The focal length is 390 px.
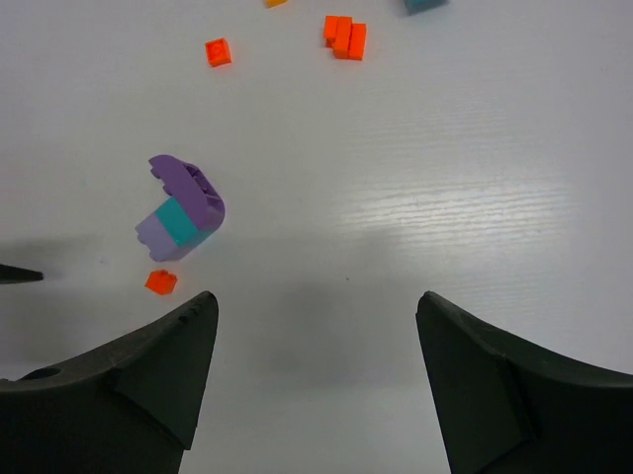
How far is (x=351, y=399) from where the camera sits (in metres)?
0.290

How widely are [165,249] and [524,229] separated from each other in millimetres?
255

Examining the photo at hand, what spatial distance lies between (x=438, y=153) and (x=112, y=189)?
0.259m

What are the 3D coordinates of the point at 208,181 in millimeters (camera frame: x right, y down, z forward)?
(-89, -46, 304)

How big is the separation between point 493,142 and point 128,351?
0.879 ft

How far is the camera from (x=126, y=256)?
1.031 feet

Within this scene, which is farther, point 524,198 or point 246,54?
point 246,54

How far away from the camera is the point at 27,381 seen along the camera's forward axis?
6.8cm

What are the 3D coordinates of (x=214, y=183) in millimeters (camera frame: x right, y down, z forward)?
(-84, -44, 304)

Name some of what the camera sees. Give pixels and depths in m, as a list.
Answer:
- orange stud (160,282): 0.295 m

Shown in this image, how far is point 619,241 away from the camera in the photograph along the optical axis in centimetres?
26.4

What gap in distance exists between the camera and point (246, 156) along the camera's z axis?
30.0 cm

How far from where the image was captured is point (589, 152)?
26.7 cm

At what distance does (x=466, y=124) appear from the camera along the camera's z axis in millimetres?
278

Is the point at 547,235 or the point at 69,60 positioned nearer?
the point at 547,235

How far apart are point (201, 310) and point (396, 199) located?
19.1cm

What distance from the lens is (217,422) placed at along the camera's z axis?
1.000 ft
